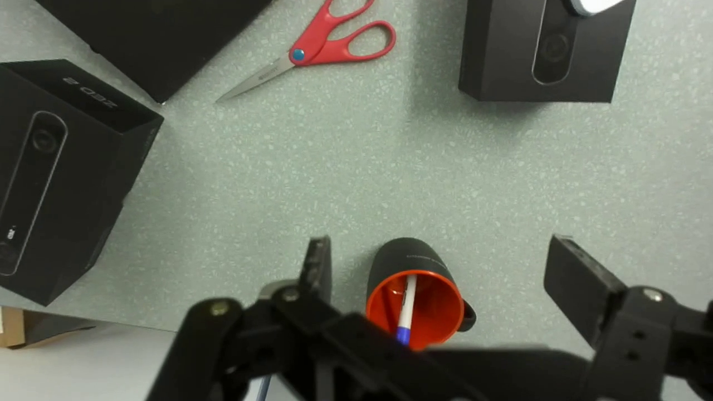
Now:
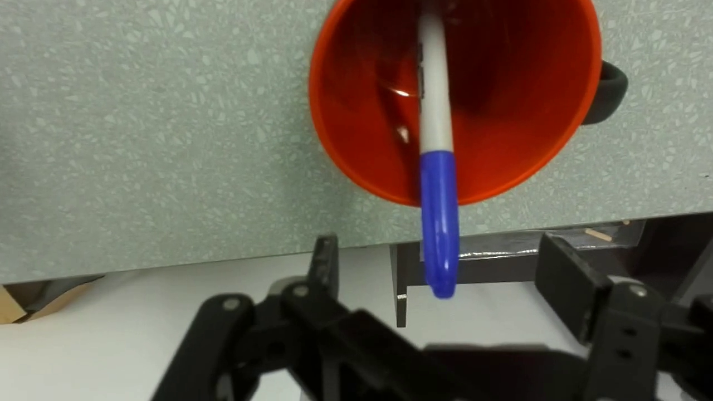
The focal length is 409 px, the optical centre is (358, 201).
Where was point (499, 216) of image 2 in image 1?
hidden
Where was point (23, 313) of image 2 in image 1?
[22, 341]
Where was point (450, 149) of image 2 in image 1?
[410, 327]
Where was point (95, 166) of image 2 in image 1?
[223, 275]
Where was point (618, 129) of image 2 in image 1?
[481, 330]
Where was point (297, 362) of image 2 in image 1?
on the gripper
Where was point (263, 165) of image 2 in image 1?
hidden
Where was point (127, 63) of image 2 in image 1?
[273, 239]
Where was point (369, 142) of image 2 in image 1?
[379, 313]
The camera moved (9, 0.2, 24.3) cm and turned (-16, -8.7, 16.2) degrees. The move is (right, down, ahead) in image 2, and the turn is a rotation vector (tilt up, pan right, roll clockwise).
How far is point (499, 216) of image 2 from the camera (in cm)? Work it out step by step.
Same point in image 1: hidden, so can't triangulate
Depth ≈ 27.1 cm
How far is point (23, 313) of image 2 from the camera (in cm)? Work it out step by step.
Same point in image 1: (22, 341)
Lens distortion: small
Corrected for the turn = (22, 341) rotated by (16, 8.7, -16.2) degrees = (162, 281)
Parallax in x = 162 − 23 = 139 px
Pixels from centre = 162 − 358 = -196 px
Depth = (focal length × move right − pixels from centre × move ahead) / parallax = (409 × 9 − (-196) × 24.3) / 139 = (3681 − (-4762.8)) / 139 = 8443.8 / 139 = 60.7 cm
